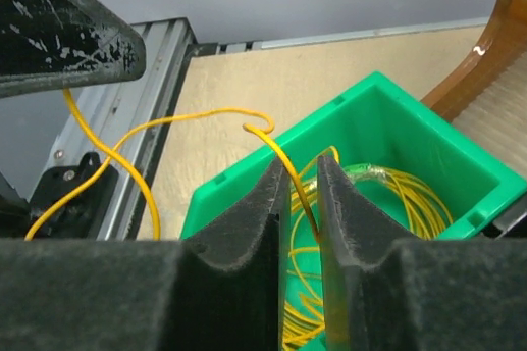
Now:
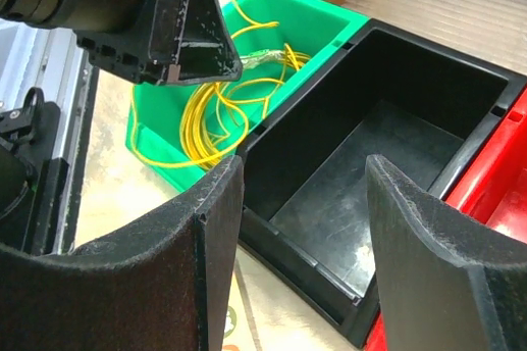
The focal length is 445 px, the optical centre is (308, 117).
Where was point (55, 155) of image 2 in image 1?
[101, 235]
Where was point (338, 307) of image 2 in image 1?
out of view
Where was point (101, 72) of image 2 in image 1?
[171, 131]
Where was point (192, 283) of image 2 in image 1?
on the gripper
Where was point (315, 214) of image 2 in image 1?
out of view
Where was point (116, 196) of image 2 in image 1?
hidden
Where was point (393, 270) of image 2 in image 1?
on the gripper
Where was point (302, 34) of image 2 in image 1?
[419, 157]
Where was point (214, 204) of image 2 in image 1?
on the gripper
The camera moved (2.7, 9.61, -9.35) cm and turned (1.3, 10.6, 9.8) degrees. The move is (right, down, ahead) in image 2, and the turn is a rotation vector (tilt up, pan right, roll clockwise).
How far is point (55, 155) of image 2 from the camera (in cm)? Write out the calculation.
Same point in image 1: (101, 235)
Lens distortion: small
Corrected for the turn = (101, 235) rotated by (-1.3, -10.6, -9.8) degrees = (17, 305)
Disparity in y = 305 - 155 = 150 px
Pixels from centre = 305 - 117 = 188 px
Depth = (focal length · move down - pixels from centre · move ahead) / disparity = (445 · 9.61 - 188 · (-9.35)) / 150 = (4276.45 - (-1757.8)) / 150 = 6034.25 / 150 = 40.2 cm
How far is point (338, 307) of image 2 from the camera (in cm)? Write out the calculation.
Same point in image 1: out of view, so can't triangulate
Depth by eye ≈ 24.0 cm
